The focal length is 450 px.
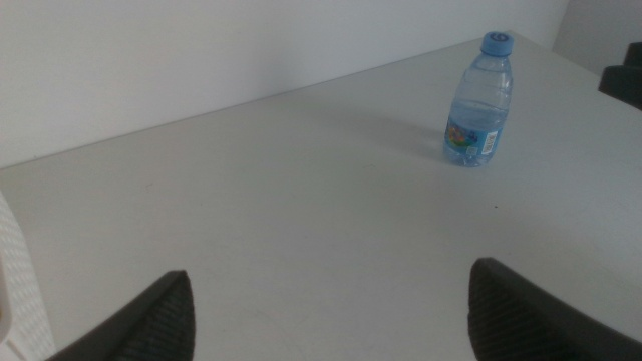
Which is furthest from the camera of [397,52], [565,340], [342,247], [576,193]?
[397,52]

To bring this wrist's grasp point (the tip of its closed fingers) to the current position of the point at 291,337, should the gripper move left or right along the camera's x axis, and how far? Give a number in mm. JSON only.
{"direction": "left", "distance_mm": 34}

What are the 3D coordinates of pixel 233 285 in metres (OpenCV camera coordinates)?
(-0.090, 0.100, 0.443)

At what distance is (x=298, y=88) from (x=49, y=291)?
0.427m

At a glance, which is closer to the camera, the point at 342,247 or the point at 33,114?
the point at 342,247

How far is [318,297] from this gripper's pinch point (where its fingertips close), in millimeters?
326

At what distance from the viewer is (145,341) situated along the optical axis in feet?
0.289

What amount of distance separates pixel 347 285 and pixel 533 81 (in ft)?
1.590

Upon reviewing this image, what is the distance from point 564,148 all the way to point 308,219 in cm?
35.4

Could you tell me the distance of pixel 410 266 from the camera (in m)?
0.461

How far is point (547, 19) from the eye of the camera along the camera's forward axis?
86.9cm

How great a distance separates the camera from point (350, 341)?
401 millimetres

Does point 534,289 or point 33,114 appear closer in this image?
point 534,289

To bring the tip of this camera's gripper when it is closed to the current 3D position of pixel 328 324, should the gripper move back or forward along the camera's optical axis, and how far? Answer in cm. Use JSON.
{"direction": "forward", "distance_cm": 29.4}

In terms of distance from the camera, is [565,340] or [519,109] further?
[519,109]

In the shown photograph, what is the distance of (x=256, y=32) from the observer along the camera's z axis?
60.4 cm

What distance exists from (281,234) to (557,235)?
0.297 m

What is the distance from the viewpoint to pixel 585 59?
0.937 m

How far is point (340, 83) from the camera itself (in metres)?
0.713

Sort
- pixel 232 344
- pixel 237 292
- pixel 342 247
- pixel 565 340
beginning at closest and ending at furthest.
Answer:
1. pixel 565 340
2. pixel 232 344
3. pixel 237 292
4. pixel 342 247

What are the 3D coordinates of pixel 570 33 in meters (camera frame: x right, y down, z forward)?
(0.507, -0.309, 0.945)

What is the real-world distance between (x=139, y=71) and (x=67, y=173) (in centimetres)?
15.5

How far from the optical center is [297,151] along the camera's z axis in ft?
1.941

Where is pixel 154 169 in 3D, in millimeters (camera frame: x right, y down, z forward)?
(-213, -16, 567)

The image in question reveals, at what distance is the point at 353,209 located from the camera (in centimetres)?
51.9

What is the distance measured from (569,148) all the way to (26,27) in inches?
25.84

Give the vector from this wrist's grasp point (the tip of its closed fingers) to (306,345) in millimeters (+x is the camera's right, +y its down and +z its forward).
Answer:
(-21, 114, 279)
